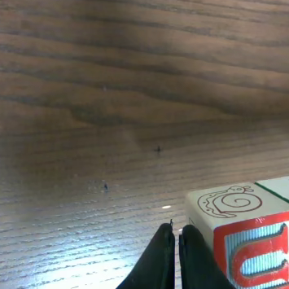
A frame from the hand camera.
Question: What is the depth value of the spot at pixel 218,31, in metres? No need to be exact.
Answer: 0.17 metres

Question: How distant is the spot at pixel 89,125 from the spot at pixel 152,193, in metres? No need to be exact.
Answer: 0.05 metres

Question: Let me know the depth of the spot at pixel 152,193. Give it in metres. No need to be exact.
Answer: 0.16 metres

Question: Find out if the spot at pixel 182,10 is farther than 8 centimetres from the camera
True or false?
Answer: True

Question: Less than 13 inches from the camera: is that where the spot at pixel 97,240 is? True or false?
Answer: True

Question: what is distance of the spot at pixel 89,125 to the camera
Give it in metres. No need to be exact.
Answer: 0.16 metres

